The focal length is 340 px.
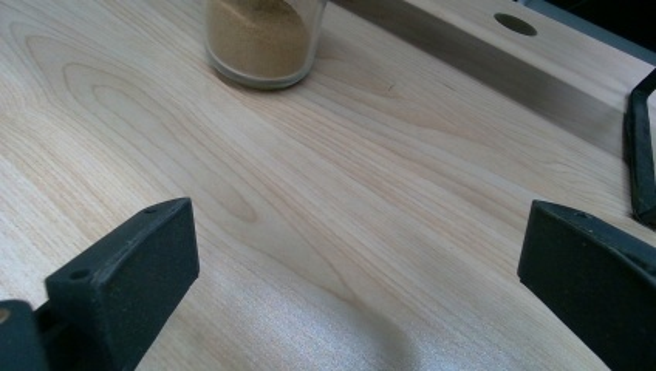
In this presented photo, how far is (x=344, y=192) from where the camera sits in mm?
93

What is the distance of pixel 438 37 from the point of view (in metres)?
0.178

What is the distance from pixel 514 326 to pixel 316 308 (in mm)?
48

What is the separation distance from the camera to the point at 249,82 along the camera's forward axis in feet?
0.357

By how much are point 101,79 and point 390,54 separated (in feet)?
0.372

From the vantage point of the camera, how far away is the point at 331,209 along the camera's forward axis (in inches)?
3.49

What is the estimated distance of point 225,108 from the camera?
0.103 metres

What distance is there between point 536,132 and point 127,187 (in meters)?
0.149

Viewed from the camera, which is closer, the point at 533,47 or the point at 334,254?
the point at 334,254

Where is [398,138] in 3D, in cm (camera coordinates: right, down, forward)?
(2.4, -1.6, 11.5)

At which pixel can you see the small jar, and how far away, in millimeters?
(263, 39), 99 millimeters

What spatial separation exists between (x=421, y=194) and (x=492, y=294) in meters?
0.033

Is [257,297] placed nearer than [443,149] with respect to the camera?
Yes

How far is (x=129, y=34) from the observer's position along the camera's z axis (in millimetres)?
116

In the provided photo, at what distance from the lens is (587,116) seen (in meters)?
0.160

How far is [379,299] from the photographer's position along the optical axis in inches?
2.98

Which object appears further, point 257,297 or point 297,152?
point 297,152

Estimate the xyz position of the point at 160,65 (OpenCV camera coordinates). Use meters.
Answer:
(-0.055, -0.039, 0.109)
